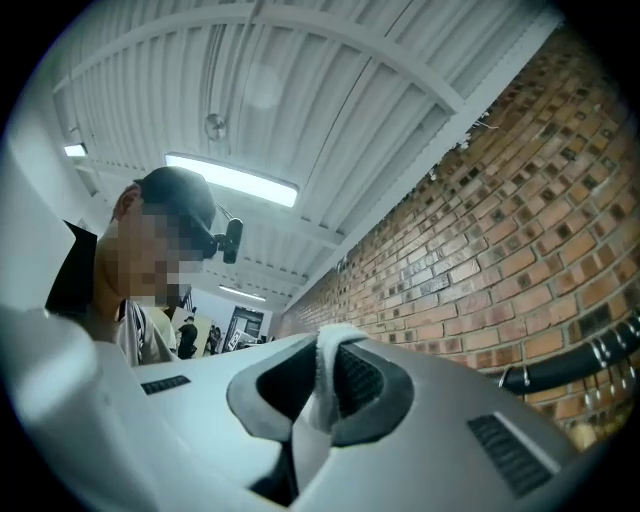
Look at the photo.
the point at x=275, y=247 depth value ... 2.36 m.
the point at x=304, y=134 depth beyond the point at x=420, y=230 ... 0.31 m.
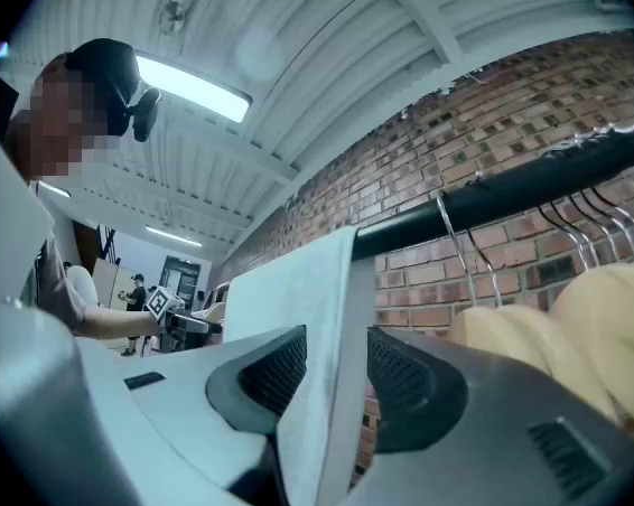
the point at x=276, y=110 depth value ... 1.13 m.
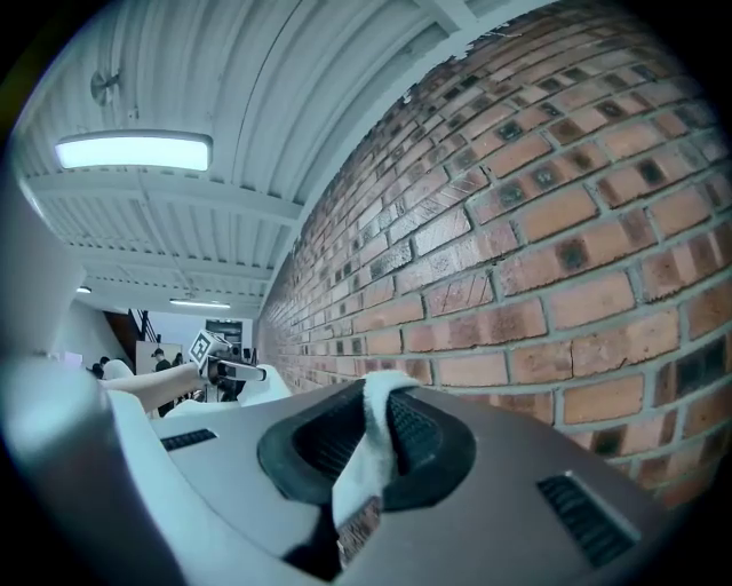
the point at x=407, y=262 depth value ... 0.36 m.
